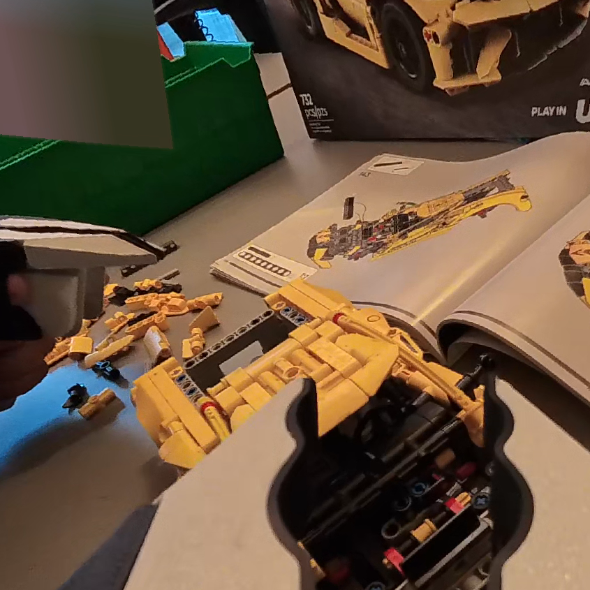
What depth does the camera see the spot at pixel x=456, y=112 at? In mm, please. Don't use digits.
Five hundred sixteen millimetres

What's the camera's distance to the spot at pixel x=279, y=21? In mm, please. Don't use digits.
Six hundred thirty-one millimetres

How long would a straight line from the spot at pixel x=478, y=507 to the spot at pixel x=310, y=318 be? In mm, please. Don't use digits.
One hundred forty-one millimetres

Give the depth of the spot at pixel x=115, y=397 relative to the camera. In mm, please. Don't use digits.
Three hundred ninety-eight millimetres

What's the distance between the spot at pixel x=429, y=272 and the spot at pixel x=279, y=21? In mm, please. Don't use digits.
Three hundred ninety-six millimetres

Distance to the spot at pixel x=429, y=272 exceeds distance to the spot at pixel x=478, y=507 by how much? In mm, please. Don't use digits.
One hundred forty-five millimetres

